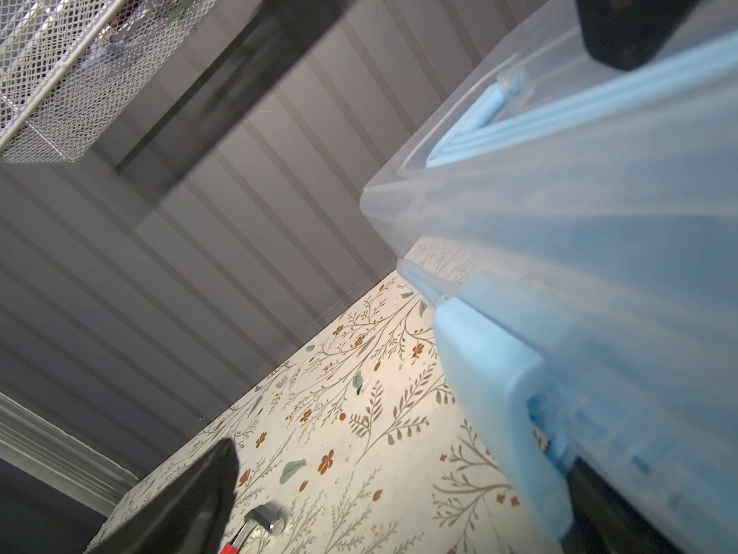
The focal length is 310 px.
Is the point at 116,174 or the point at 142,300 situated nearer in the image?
the point at 116,174

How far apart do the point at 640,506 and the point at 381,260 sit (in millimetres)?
434

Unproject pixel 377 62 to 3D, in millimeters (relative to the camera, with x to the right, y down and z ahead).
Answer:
(12, -254, 395)

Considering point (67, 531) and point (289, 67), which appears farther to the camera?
point (67, 531)

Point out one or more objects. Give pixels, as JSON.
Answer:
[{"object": "blue latch", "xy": [499, 407]}]

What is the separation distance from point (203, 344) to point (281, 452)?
0.301 meters

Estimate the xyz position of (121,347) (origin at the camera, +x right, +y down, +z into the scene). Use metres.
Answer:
(-0.396, 0.106, 0.530)

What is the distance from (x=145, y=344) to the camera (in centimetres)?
52.9

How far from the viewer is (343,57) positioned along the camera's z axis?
1.289 feet

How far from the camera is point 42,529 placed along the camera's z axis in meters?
0.520

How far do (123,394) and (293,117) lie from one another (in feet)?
1.698

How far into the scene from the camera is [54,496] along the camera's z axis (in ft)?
1.817

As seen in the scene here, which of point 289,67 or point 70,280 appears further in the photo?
point 70,280

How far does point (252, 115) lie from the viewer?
1.364ft

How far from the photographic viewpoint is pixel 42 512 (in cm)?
53.2

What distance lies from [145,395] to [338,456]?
0.490m

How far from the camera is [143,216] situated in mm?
459

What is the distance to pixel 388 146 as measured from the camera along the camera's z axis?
1.407 ft
